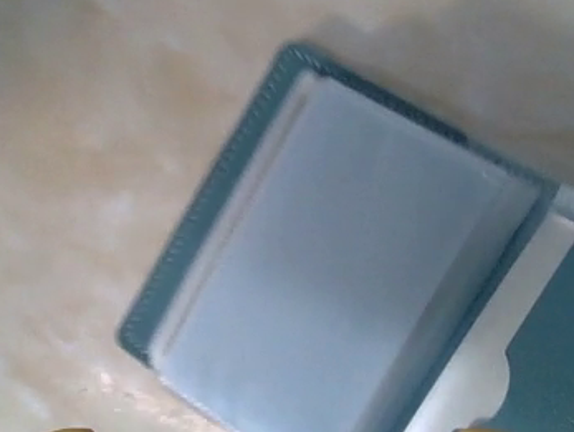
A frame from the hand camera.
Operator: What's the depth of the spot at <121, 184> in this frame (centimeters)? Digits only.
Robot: 20.3
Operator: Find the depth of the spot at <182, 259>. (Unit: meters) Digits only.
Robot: 0.189
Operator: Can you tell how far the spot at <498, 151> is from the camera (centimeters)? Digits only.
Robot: 17.3
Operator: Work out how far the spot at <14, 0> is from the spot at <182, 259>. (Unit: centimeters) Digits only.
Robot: 10.8
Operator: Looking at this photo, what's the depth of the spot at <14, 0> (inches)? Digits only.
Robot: 8.5
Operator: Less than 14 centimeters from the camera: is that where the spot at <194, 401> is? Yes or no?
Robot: No.
